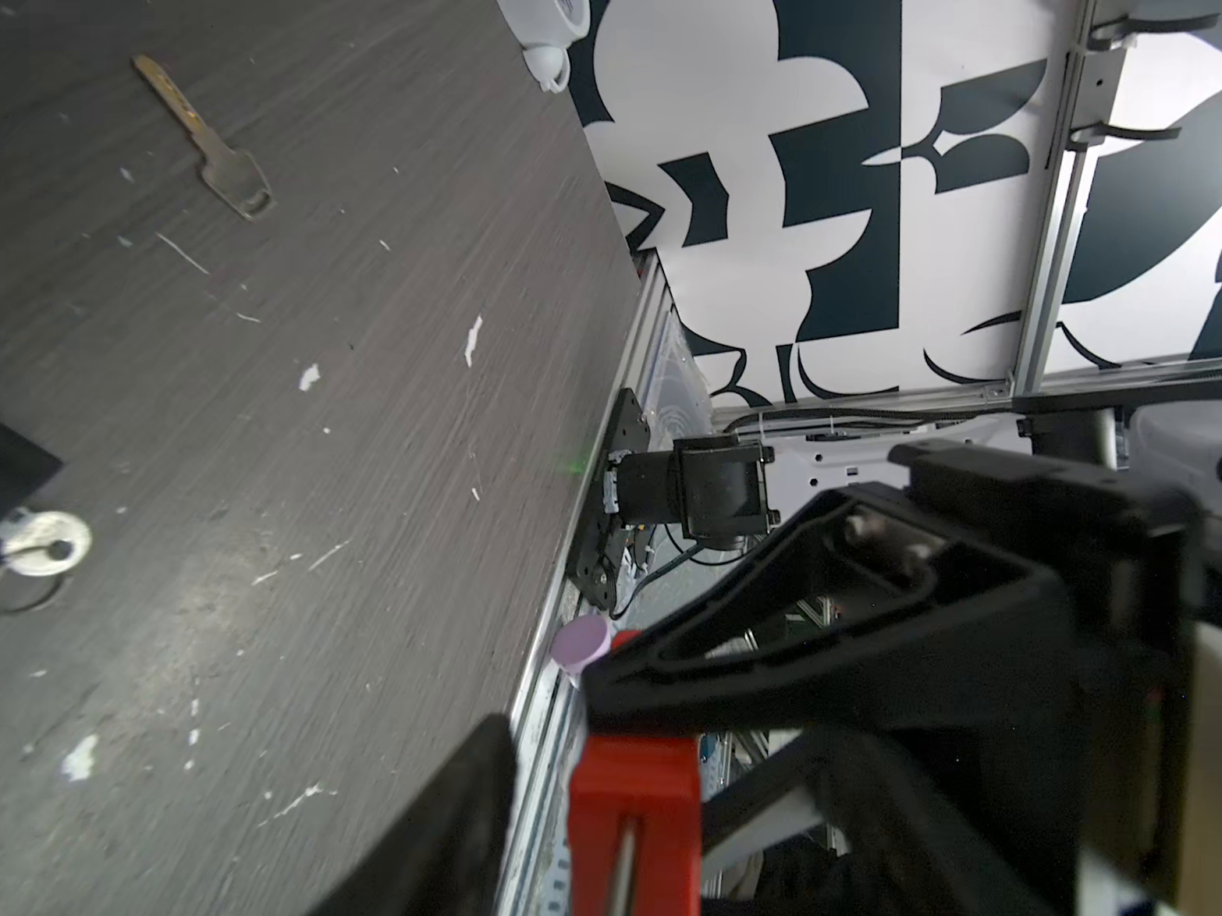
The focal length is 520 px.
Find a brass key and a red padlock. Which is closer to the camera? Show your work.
Brass key: pixel (204, 137), depth ~ 19.3 cm
Red padlock: pixel (631, 802), depth ~ 7.8 cm
Depths: 7.8 < 19.3
Answer: red padlock
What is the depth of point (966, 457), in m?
0.12
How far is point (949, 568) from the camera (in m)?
0.09
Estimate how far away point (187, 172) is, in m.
0.19
